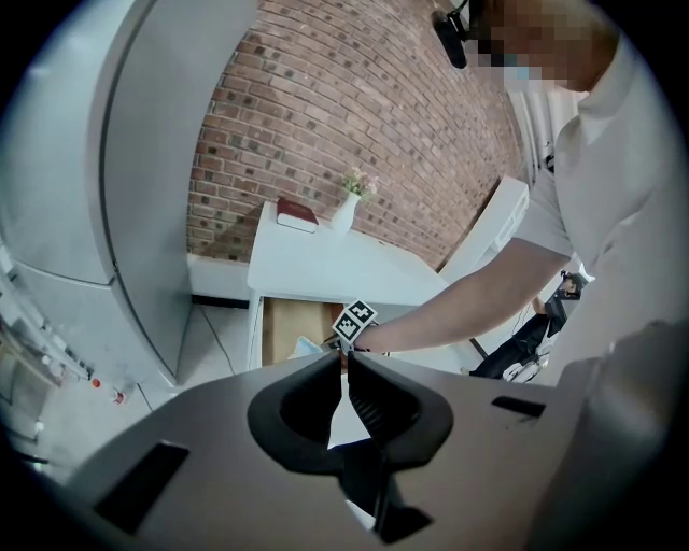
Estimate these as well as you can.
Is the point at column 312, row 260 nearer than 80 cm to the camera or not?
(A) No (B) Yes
(B)
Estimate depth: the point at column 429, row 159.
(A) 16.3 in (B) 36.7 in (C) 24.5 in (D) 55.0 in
(B)
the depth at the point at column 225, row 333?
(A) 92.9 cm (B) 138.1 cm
(A)
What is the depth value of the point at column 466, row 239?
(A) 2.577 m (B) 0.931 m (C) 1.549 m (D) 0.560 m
(C)
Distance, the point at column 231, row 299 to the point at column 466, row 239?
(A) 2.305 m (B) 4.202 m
(A)
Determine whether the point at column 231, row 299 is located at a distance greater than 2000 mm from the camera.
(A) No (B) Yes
(A)
